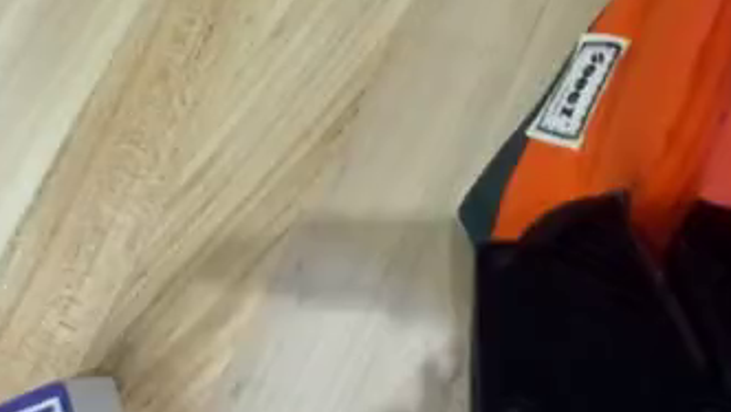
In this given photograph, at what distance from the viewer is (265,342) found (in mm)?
277

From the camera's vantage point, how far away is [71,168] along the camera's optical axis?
0.976 feet

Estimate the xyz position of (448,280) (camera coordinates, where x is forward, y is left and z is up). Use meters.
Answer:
(0.270, -0.028, -0.025)

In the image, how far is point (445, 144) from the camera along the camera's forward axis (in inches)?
10.90

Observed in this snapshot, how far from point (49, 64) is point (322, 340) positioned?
143 millimetres

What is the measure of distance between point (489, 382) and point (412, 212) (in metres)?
0.169

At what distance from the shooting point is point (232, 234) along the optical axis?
284 mm

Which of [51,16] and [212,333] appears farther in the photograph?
[51,16]

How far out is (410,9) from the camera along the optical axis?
28.7 centimetres

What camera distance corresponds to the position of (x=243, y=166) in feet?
0.943

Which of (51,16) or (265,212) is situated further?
(51,16)

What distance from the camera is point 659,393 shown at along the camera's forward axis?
3.98 inches

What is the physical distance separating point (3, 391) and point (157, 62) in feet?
0.400

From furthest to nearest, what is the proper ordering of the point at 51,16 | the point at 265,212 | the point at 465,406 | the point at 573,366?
the point at 51,16 > the point at 265,212 > the point at 465,406 > the point at 573,366

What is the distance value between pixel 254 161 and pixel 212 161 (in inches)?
0.59

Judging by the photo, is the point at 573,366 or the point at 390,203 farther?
the point at 390,203

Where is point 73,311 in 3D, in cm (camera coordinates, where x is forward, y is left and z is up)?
(28.9, 9.8, -3.5)

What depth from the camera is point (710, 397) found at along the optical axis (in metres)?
0.099

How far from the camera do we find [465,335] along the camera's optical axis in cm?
26.6

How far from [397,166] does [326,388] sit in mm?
77

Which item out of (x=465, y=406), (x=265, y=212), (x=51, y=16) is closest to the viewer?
(x=465, y=406)

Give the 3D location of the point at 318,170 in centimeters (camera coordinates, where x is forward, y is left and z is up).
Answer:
(28.3, 1.6, 1.2)

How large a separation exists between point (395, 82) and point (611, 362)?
7.42 inches
